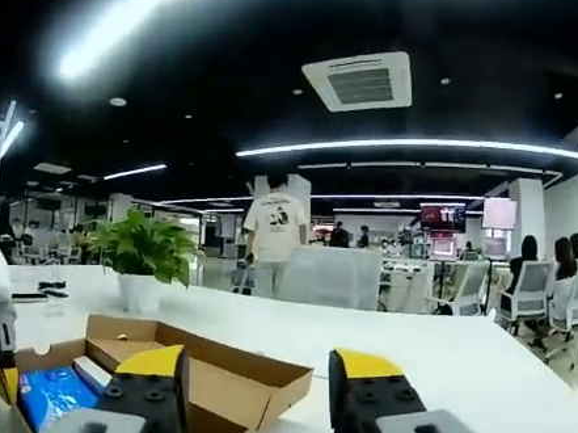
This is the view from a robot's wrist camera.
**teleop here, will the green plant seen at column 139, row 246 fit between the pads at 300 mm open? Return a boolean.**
true

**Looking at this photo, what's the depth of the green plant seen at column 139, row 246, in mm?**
794 mm from the camera.

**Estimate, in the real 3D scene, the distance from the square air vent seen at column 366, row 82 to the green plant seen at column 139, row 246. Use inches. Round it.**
95 in or so.

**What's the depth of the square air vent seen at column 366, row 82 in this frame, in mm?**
Maybe 2153 mm.

